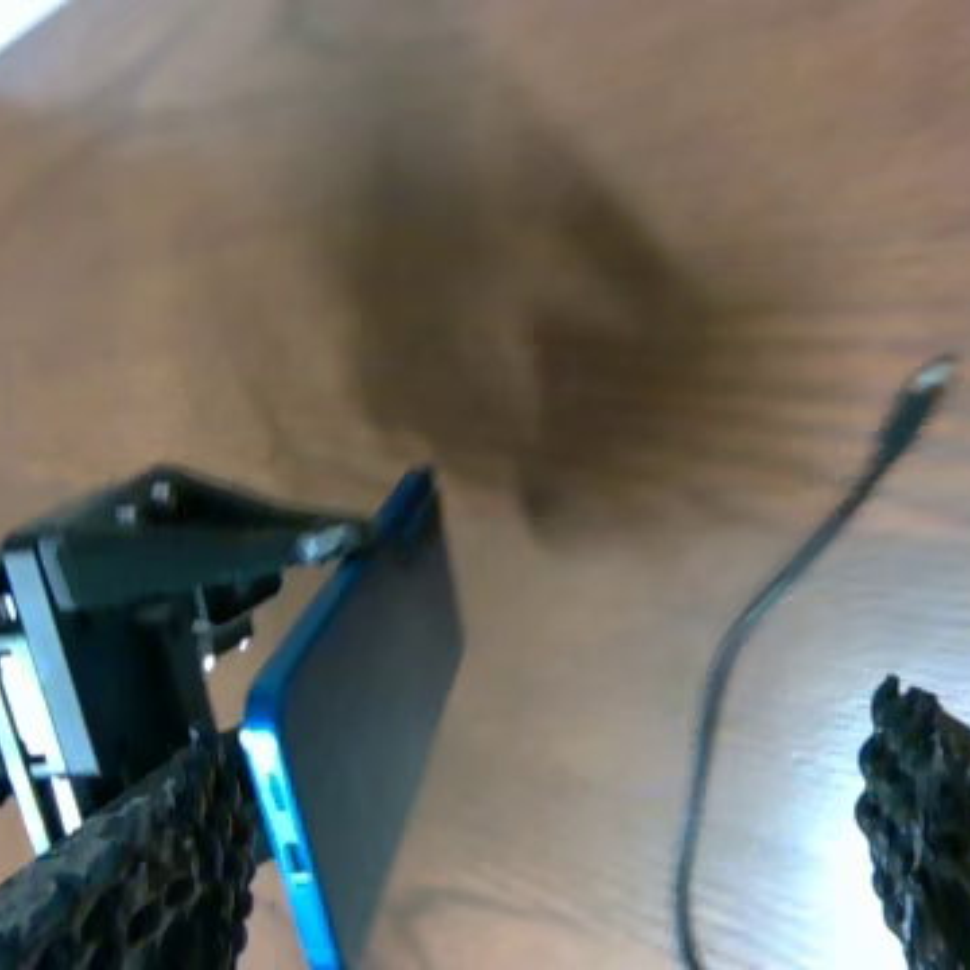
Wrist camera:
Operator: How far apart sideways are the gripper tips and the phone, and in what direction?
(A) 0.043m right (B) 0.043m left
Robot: (B)
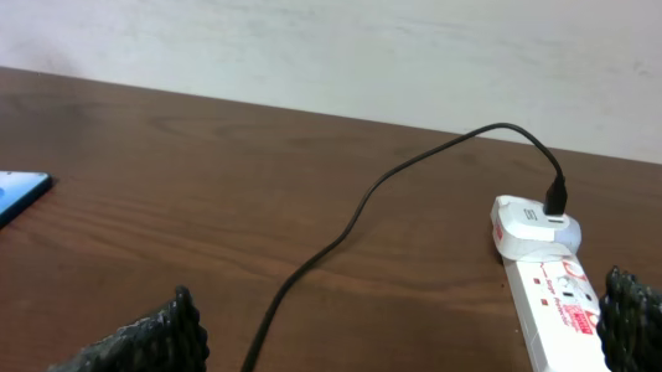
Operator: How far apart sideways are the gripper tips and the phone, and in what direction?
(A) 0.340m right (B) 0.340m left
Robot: (B)
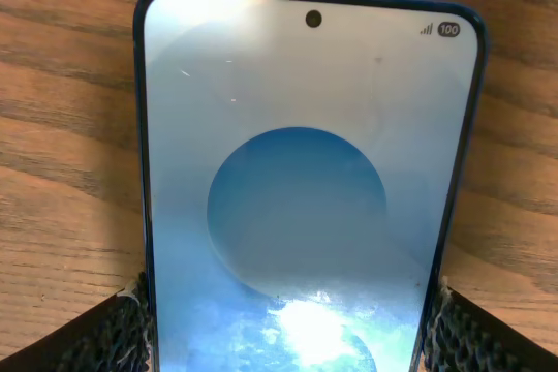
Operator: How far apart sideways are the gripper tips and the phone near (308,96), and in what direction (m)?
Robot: 0.004m right.
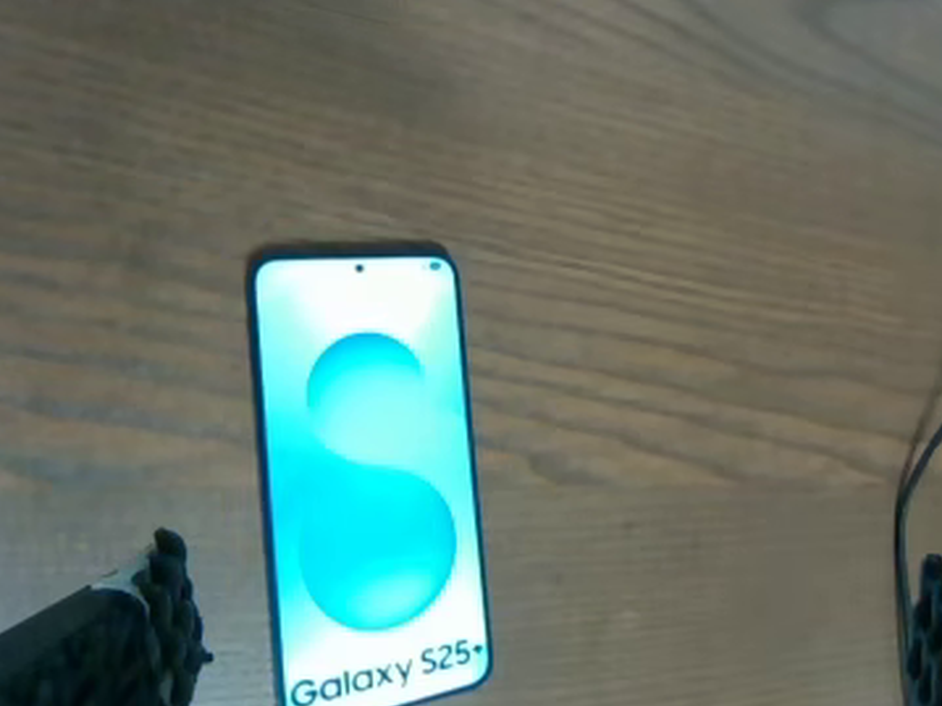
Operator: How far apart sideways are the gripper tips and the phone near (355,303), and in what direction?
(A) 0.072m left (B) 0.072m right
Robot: (A)
